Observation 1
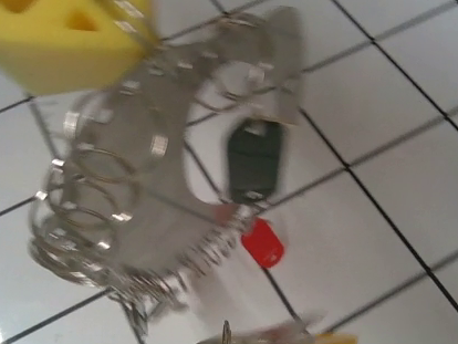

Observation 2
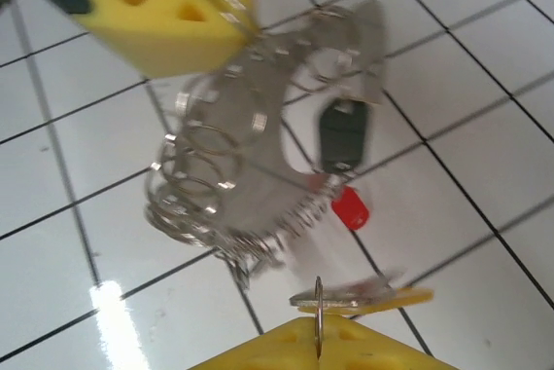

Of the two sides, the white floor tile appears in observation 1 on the right.
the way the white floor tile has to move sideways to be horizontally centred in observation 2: left.
